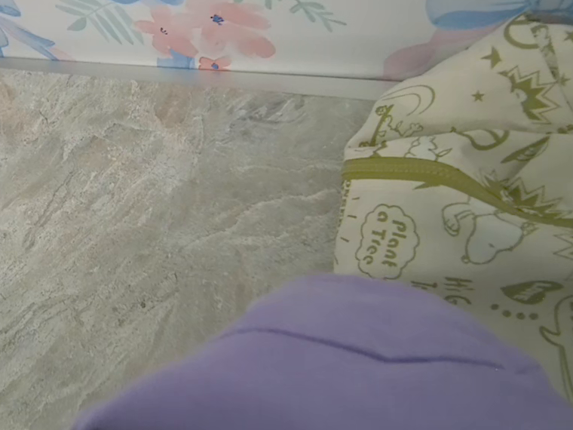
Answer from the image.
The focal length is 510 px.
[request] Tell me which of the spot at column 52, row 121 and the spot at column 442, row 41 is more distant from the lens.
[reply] The spot at column 52, row 121
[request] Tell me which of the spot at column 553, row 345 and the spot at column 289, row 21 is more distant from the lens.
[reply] The spot at column 289, row 21
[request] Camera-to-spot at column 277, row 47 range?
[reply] 0.516 metres
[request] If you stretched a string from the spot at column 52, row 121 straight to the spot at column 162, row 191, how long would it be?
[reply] 0.190 metres
